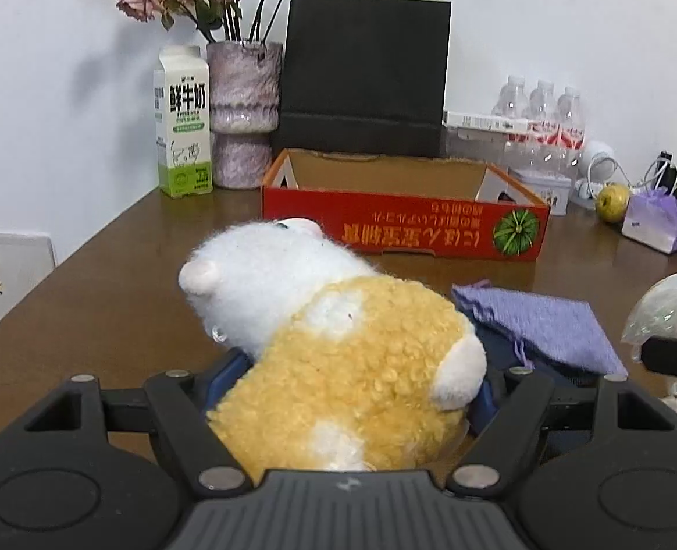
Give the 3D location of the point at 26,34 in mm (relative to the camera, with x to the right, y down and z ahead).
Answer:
(-682, -500, 643)

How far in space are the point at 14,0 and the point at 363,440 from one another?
3.565 ft

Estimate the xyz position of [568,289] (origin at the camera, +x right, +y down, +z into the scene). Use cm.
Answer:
(25.1, 1.9, 42.7)

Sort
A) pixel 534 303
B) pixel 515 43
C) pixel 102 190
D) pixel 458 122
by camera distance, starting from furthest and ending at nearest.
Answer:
pixel 102 190
pixel 515 43
pixel 458 122
pixel 534 303

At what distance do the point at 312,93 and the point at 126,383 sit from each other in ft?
1.696

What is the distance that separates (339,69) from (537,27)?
1.330 feet

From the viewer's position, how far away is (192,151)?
62.5 cm

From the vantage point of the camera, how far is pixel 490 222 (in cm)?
46.1

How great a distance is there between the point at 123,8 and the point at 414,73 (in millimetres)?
443

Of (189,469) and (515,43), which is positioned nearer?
(189,469)

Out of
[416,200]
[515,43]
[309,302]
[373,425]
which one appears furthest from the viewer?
[515,43]

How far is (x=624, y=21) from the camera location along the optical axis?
628mm

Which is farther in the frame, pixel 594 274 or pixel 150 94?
pixel 150 94

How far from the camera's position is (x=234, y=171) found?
67.7 cm

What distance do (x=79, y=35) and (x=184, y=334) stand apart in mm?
737

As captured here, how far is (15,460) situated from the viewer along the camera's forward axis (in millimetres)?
54

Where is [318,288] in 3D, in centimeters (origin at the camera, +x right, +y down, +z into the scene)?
(-0.6, 0.4, 12.6)

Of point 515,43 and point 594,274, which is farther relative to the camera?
point 515,43

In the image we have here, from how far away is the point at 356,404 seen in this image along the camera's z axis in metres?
0.097

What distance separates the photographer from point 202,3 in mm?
549

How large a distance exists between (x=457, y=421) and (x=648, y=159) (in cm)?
96.5

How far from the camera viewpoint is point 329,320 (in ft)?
0.370

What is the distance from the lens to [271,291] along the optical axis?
0.130 m
